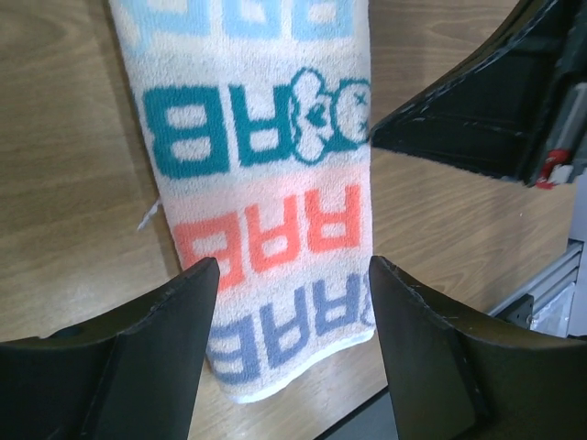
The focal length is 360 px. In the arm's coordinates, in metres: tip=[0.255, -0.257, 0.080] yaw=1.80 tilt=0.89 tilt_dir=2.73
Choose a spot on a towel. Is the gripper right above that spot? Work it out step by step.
Towel: pixel (251, 91)
Going straight down, the gripper lands at: (233, 235)
Offset right in the image ≈ 0.015 m
Offset up in the image ≈ 0.072 m
Image right, in the arm's axes = (cos(yaw), sin(yaw)) = (cos(1.80), sin(1.80)) = (-0.227, 0.974)
Image up, in the arm's axes = (-sin(yaw), cos(yaw)) = (-0.974, -0.227)
Move = offset right * image right + offset up * image up = 0.015 * (-0.227, 0.974) + 0.072 * (-0.974, -0.227) = (-0.074, -0.002) m
Target = tip + move = (0.255, -0.257) + (-0.074, -0.002) = (0.181, -0.259) m
Length of the move = sqrt((-0.074)^2 + (-0.002)^2) = 0.074 m
Lined up (within 0.02 m)? 0.074 >= 0.02, so no
